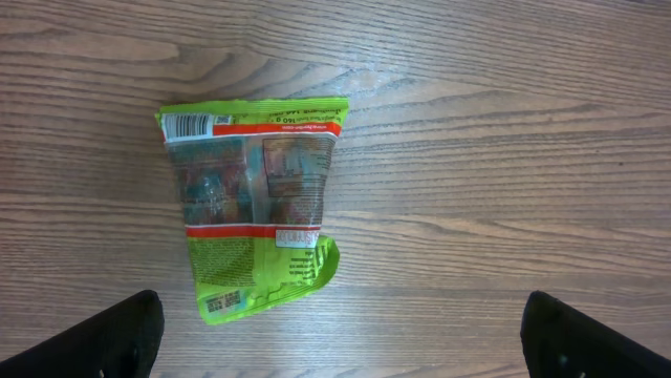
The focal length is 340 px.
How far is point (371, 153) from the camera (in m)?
0.29
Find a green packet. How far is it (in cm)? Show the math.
Pixel: (250, 147)
Endpoints: (251, 101), (272, 307)
Size in the image = sqrt((272 - 251)**2 + (307 - 101)**2) = 207 px
Real size ~ 15.8 cm
Distance from the camera = focal length * real size / size in the image = 340 * 15.8 / 207 = 26.0 cm
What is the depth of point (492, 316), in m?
0.36
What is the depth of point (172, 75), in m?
0.26
